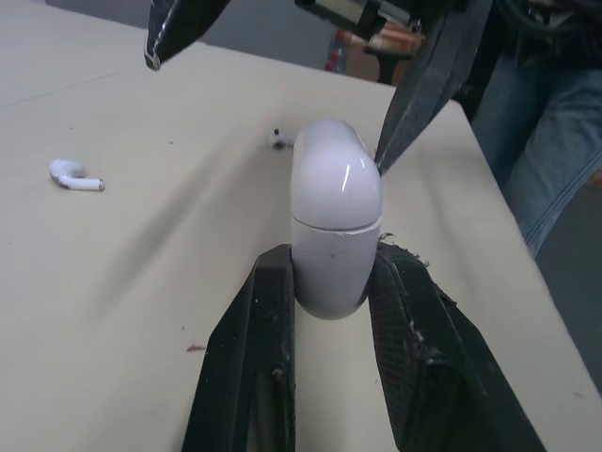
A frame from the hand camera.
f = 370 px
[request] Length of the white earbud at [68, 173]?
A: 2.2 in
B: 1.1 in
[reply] B: 1.1 in
